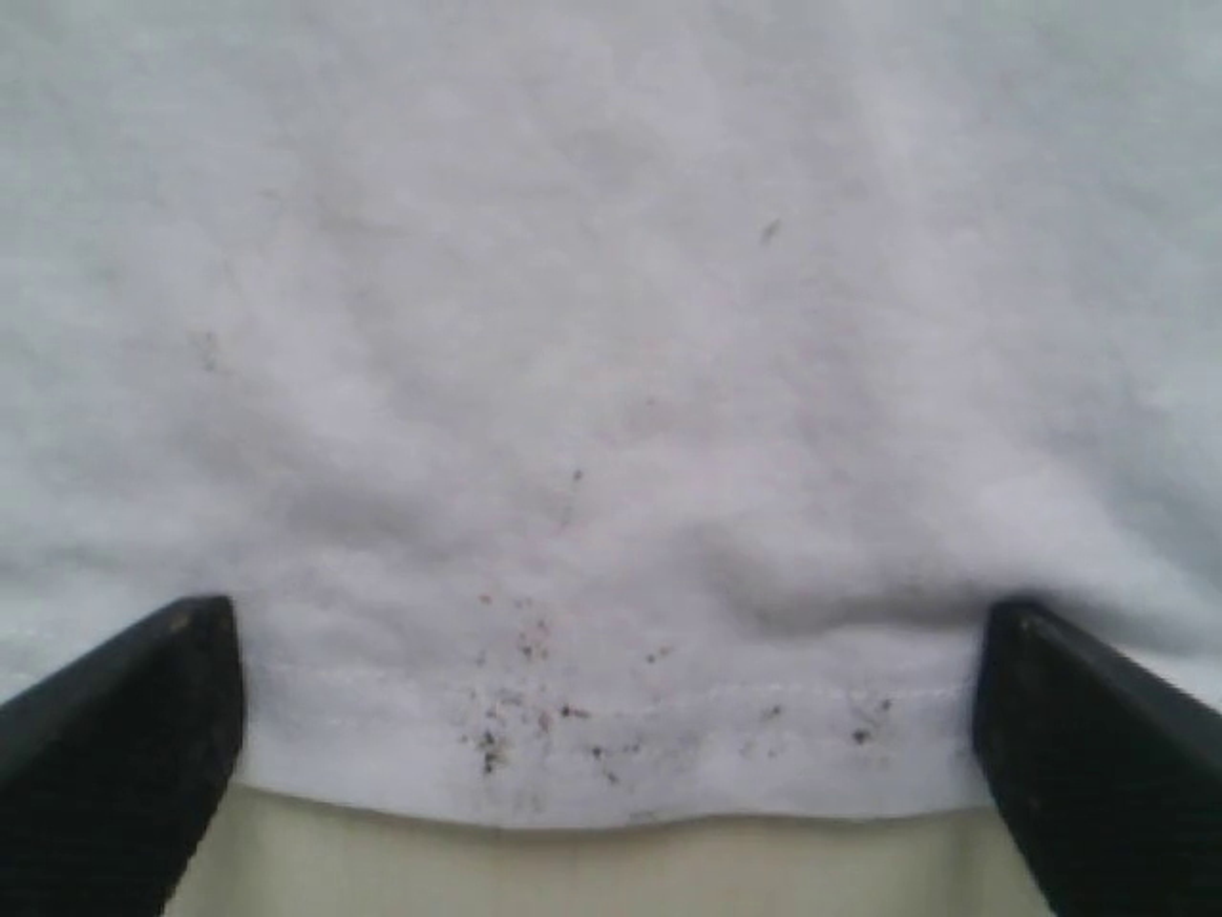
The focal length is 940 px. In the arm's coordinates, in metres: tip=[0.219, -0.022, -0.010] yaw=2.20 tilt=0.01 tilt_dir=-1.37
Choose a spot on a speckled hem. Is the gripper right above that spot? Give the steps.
Speckled hem: pixel (611, 734)
Going straight down, the gripper lands at: (620, 666)
Gap right in the image ≈ -0.001 m
Gap up in the image ≈ -0.009 m
Image right, in the arm's axes = (cos(yaw), sin(yaw)) = (cos(2.20), sin(2.20)) = (-0.589, 0.808)
Image up, in the arm's axes = (-sin(yaw), cos(yaw)) = (-0.808, -0.589)
Move = gap right · image right + gap up · image up = -0.001 · (-0.589, 0.808) + (-0.009) · (-0.808, -0.589) = (0.008, 0.004) m
Target = tip + move = (0.219, -0.022) + (0.008, 0.004) = (0.227, -0.018) m
Length of the move = √(0.008² + 0.004²) = 0.009 m
Lined up (within 0.02 m)? 0.009 < 0.02, so yes
